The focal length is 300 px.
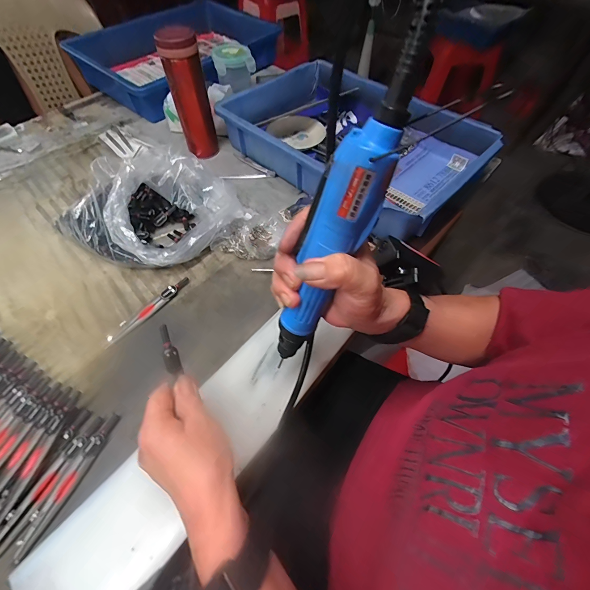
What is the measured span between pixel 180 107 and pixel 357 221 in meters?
0.500

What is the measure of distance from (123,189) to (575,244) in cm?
168.0

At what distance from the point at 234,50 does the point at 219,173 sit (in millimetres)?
280

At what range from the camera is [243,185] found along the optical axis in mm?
553

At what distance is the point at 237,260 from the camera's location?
17.61 inches

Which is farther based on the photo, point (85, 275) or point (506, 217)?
point (506, 217)

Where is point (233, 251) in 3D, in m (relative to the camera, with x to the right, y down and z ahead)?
(-0.091, -0.065, 0.451)

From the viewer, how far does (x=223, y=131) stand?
0.629 m

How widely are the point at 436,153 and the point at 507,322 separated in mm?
449

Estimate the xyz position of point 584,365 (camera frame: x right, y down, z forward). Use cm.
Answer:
(18.1, 4.4, 18.8)

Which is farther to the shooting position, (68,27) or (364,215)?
(68,27)

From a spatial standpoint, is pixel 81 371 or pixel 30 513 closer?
pixel 30 513

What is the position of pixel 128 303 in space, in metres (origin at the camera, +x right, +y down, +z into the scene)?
(-0.226, 0.011, 0.407)

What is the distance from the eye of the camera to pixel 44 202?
51.2 cm

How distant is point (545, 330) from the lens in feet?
0.789

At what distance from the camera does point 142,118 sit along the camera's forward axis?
2.165ft

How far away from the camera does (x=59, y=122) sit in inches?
25.50

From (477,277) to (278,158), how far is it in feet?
4.103

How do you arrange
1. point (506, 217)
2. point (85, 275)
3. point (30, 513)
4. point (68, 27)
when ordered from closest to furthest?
point (30, 513) < point (85, 275) < point (68, 27) < point (506, 217)

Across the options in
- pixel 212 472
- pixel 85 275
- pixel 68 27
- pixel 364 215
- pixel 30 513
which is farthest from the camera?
pixel 68 27

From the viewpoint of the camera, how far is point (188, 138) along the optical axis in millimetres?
568

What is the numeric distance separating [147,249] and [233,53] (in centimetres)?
49.1

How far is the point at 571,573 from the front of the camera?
0.138 meters
